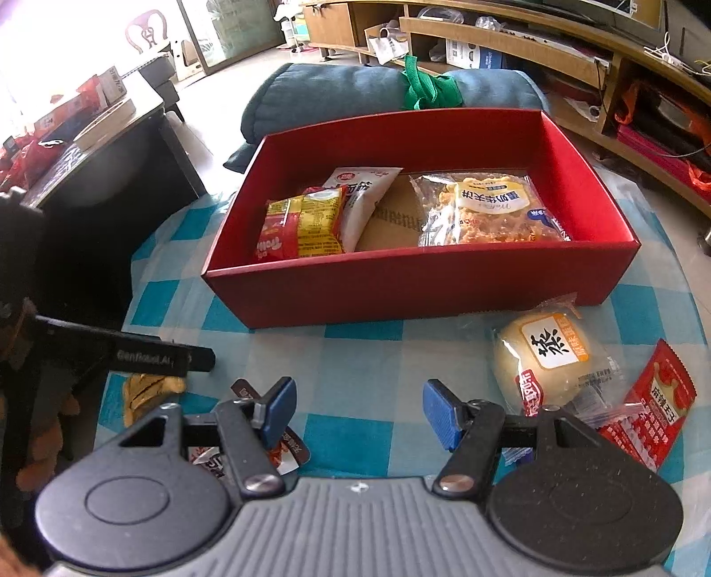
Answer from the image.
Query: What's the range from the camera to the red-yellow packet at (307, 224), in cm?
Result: approx. 23.8 cm
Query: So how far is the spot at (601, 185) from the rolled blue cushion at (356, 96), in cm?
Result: approx. 25.8 cm
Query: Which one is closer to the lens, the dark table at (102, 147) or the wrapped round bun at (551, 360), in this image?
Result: the wrapped round bun
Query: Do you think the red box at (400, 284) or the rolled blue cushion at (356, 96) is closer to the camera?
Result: the red box
